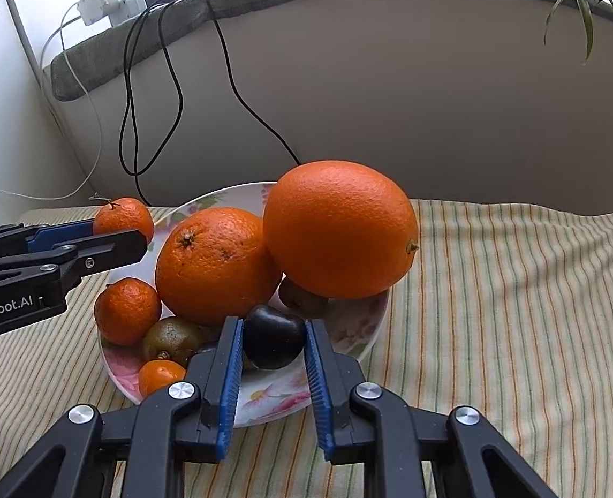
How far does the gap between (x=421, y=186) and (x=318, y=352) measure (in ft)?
1.17

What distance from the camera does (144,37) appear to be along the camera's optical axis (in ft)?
1.01

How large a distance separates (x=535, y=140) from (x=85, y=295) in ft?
1.68

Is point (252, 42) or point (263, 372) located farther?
point (252, 42)

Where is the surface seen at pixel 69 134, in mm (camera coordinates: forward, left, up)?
(440, 408, 203)

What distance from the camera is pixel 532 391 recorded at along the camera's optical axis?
0.14m

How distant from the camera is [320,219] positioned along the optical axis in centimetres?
13.4

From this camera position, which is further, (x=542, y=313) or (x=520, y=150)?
(x=520, y=150)

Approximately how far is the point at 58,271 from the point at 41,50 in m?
0.56

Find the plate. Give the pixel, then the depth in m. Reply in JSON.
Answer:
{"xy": [354, 340], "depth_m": 0.151}

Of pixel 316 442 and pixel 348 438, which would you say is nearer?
pixel 348 438

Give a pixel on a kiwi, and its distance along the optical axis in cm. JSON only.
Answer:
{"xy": [174, 338], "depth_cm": 14.9}

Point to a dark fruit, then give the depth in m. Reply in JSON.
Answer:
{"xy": [272, 343], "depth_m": 0.114}

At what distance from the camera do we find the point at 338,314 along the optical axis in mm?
174

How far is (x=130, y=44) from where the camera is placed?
1.034ft

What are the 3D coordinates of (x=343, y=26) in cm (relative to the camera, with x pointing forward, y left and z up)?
(28.3, -4.5, 22.8)

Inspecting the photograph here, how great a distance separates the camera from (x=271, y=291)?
0.17m

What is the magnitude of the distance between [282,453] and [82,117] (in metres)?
0.54

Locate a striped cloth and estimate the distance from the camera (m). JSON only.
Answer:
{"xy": [509, 335], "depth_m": 0.163}

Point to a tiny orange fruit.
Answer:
[161, 378]

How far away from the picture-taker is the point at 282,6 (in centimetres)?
27.5

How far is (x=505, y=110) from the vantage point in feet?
1.00
